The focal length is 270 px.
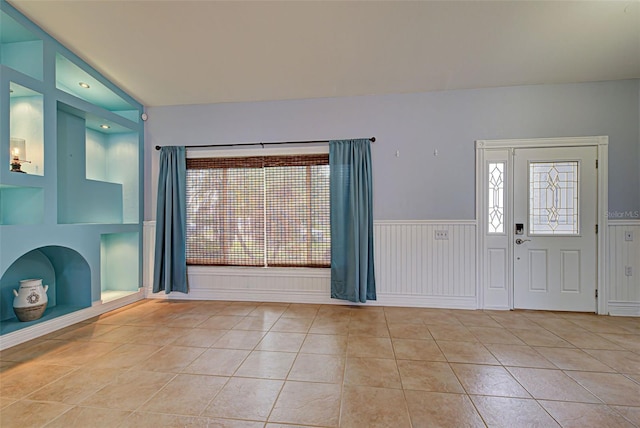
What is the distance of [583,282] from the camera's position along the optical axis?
10.9 feet

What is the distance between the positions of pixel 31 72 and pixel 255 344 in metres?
3.67

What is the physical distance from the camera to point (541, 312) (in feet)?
11.0

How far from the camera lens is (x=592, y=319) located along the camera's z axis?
3115mm

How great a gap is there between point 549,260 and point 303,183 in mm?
3295

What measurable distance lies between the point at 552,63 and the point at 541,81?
0.97ft

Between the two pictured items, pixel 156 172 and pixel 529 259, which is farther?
pixel 156 172

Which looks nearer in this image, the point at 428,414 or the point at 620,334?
the point at 428,414

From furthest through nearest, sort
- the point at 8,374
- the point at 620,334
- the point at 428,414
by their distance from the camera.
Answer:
the point at 620,334
the point at 8,374
the point at 428,414

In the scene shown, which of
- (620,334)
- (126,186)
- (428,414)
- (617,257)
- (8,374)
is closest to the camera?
(428,414)

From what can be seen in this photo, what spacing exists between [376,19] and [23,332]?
4612mm

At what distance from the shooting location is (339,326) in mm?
2943

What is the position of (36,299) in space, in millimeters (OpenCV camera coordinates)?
(-2996, 904, 2828)

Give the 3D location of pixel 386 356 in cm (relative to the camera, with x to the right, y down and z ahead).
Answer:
(57, 122, 229)

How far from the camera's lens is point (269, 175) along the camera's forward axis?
3797mm

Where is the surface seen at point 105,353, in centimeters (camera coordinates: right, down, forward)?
(-190, 124, 238)

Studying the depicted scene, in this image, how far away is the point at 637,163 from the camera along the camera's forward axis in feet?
10.6

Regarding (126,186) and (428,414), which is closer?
(428,414)

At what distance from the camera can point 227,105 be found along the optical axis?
388cm

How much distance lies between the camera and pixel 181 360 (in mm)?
2252

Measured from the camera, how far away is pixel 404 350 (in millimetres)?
2402

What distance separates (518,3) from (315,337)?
365 centimetres

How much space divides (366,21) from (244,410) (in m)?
3.39
